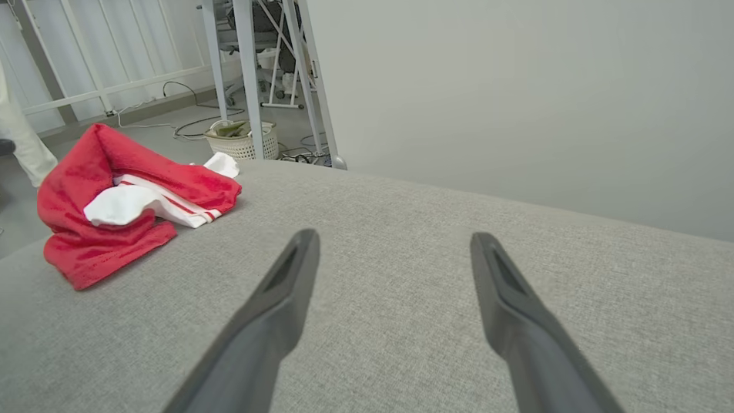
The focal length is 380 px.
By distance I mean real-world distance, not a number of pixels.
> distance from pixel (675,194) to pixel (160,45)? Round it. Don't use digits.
three hundred thirty-two centimetres
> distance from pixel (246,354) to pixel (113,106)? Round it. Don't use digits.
three hundred thirty centimetres
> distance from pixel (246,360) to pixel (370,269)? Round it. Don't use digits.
twenty-two centimetres
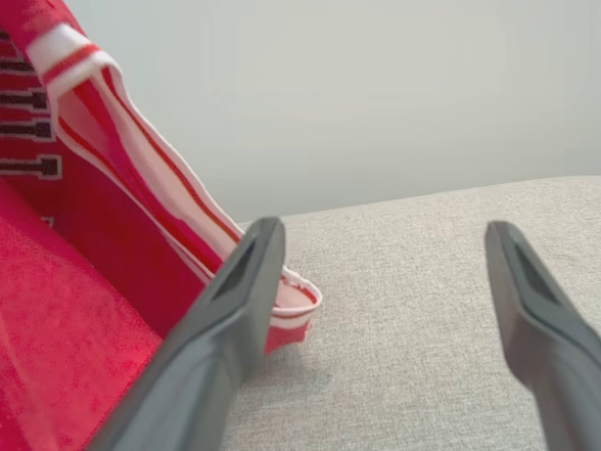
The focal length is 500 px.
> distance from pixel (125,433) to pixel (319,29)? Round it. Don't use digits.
fifty-seven centimetres
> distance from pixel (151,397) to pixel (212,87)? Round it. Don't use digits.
fifty-nine centimetres
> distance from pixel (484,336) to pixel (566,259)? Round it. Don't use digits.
eleven centimetres
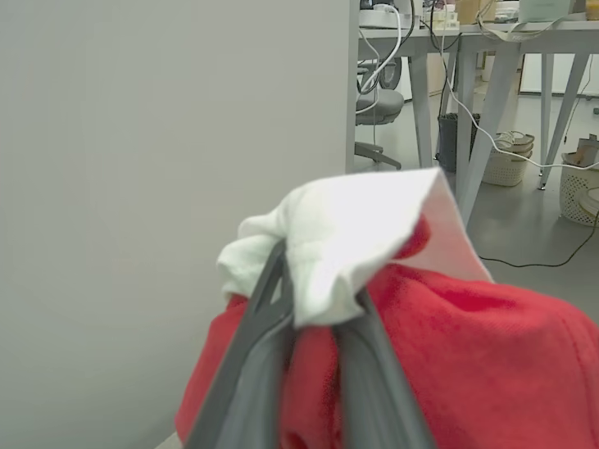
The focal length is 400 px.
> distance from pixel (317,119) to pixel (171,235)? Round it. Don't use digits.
thirty centimetres
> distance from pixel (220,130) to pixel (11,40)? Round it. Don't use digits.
twenty-five centimetres
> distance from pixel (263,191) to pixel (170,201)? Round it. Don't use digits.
sixteen centimetres
